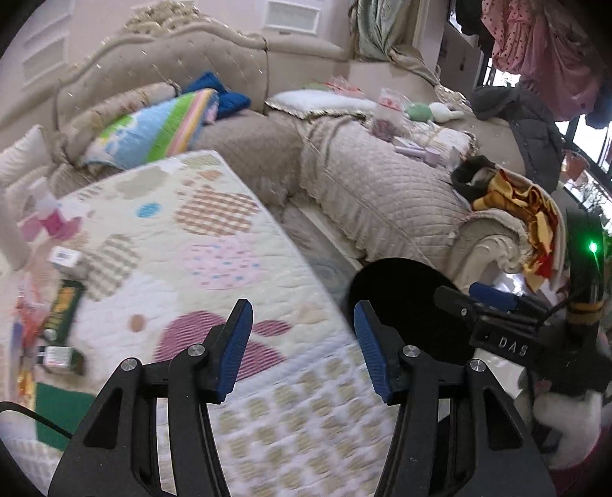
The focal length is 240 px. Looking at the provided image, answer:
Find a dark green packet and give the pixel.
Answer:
(63,306)

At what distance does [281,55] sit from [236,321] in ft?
6.064

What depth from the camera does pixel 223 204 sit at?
34.7cm

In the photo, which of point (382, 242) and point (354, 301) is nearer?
point (354, 301)

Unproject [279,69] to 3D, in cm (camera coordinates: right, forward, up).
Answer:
(-18.0, 133.7, 127.2)

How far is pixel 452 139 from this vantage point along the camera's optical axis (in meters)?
0.892

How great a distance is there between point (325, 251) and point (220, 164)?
0.655 meters

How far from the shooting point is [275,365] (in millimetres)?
191

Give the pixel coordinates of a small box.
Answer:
(61,360)

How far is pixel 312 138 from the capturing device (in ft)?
3.590

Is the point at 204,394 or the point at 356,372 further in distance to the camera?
the point at 356,372

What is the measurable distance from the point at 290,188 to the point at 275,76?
925 mm

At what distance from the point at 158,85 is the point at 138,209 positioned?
996mm

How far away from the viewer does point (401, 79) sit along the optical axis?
1218mm

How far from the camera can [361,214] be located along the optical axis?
0.908 metres

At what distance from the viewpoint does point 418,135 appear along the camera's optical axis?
0.961 meters

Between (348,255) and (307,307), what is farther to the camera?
(348,255)

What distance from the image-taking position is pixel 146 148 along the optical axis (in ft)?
2.349

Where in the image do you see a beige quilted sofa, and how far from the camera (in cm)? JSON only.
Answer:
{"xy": [383, 190], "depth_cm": 79.0}

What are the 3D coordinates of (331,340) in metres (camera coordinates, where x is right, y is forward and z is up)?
(0.024, 0.215, -0.088)
